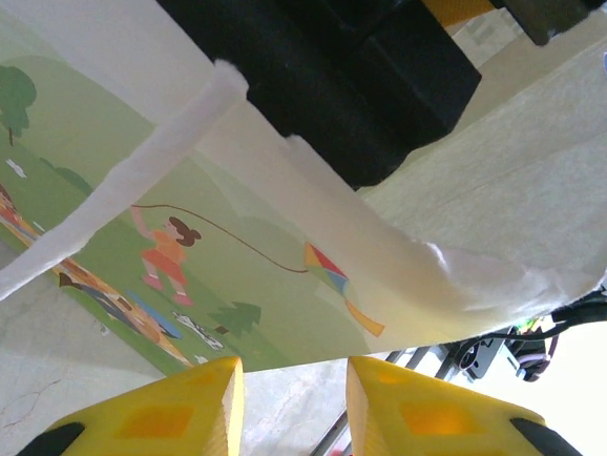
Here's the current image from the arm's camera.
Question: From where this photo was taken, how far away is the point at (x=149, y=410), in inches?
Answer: 2.7 in

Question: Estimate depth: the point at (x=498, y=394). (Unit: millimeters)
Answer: 433 mm

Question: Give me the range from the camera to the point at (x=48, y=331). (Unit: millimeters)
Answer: 248 mm

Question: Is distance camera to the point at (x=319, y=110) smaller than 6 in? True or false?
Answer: True

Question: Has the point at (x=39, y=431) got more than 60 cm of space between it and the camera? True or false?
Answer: False

